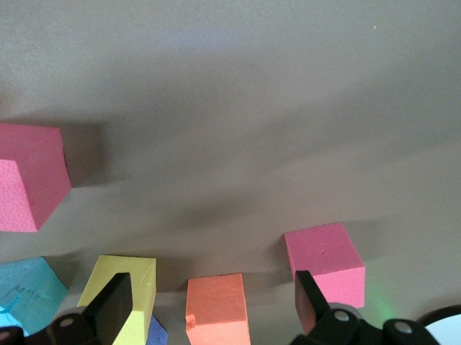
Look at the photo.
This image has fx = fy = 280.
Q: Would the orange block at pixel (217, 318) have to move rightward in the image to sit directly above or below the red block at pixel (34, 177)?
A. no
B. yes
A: A.
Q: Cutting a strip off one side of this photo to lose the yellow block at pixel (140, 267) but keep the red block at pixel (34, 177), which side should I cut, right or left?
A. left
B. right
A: B.
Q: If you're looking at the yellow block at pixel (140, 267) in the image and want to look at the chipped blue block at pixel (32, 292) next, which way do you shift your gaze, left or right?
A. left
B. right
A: A.
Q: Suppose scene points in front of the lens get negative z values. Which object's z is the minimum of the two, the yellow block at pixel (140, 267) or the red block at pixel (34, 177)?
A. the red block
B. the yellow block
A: B.
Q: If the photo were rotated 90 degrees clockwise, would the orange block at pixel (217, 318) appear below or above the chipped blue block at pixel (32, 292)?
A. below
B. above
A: A.
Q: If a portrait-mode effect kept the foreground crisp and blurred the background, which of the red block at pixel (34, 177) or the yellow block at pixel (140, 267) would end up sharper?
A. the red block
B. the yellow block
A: A.
